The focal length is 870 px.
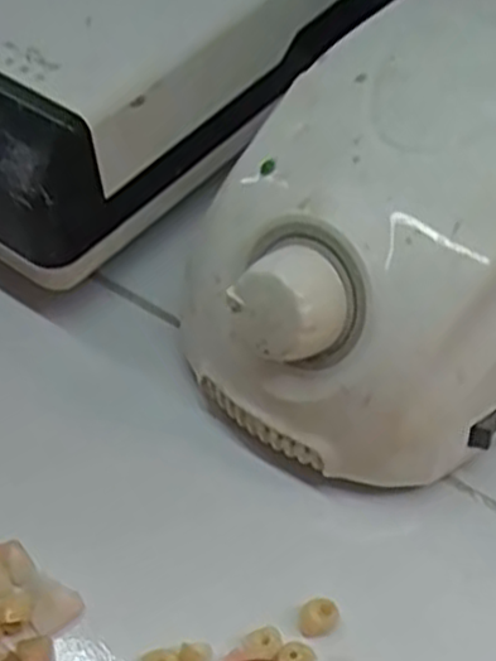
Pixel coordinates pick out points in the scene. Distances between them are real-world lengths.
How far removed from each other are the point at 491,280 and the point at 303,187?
0.177 ft

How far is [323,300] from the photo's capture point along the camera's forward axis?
22.4 cm

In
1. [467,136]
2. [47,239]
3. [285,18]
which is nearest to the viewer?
[467,136]

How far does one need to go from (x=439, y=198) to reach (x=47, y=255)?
0.402 ft

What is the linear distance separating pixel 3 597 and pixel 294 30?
8.40 inches

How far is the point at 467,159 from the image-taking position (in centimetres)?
23.0

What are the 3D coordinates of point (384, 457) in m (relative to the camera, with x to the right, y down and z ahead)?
(0.038, 0.036, 0.240)

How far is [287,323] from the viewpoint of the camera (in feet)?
0.728

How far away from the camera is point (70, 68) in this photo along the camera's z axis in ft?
0.934

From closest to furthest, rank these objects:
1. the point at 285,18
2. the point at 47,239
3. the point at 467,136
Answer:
the point at 467,136 → the point at 47,239 → the point at 285,18

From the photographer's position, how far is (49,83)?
0.911ft

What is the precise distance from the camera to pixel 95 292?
309 millimetres

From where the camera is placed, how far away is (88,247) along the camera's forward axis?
0.288 m

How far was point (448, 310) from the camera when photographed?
224mm

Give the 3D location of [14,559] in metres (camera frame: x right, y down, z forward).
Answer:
(-0.067, 0.066, 0.242)

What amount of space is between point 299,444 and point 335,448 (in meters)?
0.012

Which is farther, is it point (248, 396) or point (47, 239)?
point (47, 239)

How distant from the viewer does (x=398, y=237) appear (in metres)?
0.224

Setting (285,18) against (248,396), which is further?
(285,18)

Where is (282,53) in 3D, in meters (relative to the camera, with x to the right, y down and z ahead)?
(0.012, -0.093, 0.324)

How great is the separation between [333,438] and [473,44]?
0.113m
